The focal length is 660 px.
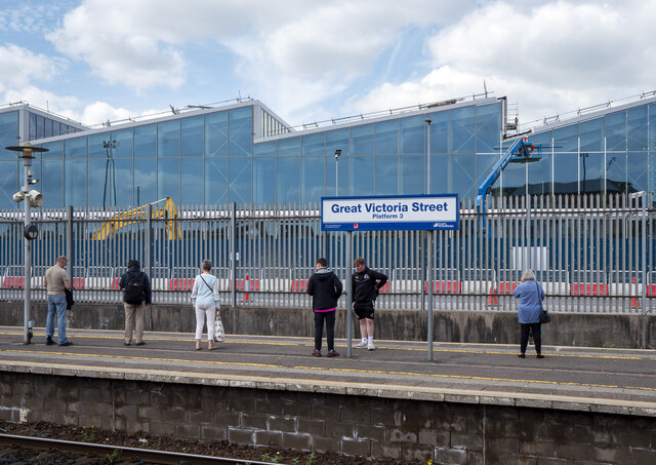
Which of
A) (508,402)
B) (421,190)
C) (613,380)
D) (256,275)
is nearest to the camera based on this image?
(508,402)

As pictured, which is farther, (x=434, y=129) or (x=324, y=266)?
(x=434, y=129)

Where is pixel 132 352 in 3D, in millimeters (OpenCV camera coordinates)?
(-3363, 2066, 11320)

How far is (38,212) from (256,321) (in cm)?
649

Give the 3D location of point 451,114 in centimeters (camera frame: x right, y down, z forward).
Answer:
(675, -645, 3594)

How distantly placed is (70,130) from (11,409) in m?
42.1

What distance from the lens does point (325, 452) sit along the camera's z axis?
8.08 meters

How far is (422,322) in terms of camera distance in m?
12.9

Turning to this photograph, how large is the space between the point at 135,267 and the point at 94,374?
132 inches

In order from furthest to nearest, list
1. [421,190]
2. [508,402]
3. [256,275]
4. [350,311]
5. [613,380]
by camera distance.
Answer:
[421,190] > [256,275] > [350,311] > [613,380] > [508,402]

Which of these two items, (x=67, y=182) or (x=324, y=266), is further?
(x=67, y=182)

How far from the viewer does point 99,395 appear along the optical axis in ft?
30.2

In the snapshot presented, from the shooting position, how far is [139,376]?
29.1 ft

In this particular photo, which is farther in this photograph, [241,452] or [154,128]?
[154,128]

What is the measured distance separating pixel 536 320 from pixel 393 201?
120 inches

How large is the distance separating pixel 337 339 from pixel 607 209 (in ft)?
18.8

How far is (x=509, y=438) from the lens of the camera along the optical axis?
24.0 ft

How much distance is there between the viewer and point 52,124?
147 ft

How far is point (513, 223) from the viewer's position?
12.6 metres

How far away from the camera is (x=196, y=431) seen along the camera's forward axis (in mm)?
8711

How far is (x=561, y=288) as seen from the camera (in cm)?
1241

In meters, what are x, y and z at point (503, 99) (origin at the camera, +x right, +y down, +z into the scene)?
(9.60, -7.27, 35.88)

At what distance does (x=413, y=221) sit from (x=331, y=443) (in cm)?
380
